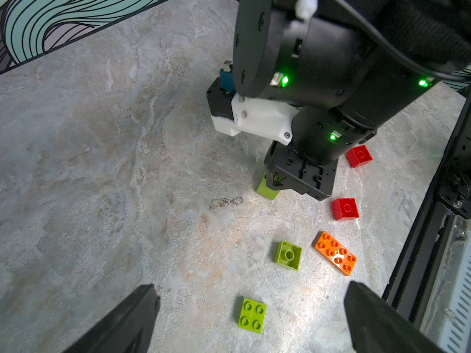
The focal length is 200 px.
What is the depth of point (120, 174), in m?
0.314
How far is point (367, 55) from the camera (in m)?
0.111
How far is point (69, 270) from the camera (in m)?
0.260
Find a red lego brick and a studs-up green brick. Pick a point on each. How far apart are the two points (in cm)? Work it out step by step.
Red lego brick: at (345, 210), depth ≈ 32.7 cm
Studs-up green brick: at (252, 315), depth ≈ 26.5 cm
Offset in the image plane ≈ 19.6 cm
Depth offset = 32.7 - 26.5 = 6.2 cm
Total distance = sqrt(offset in the image plane^2 + depth offset^2) = sqrt(19.6^2 + 6.2^2) = 20.6 cm
